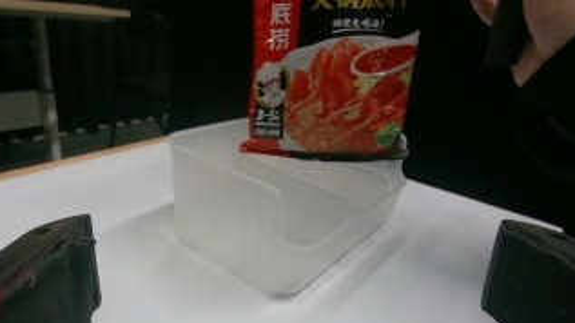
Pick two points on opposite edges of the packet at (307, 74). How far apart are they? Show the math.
Real span ~ 13.6 cm
Edge pixels: (252, 70), (409, 84)
Span in the image = sqrt((409 - 252)**2 + (84 - 70)**2) = 158 px
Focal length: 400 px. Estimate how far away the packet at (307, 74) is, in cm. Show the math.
Distance from the camera = focal length * real span / span in the image = 400 * 13.6 / 158 = 34.4 cm
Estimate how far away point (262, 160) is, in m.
0.393
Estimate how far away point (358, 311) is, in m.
0.302
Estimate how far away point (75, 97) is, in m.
2.327
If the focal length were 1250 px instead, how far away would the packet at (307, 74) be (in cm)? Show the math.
Distance from the camera = focal length * real span / span in the image = 1250 * 13.6 / 158 = 107.6 cm
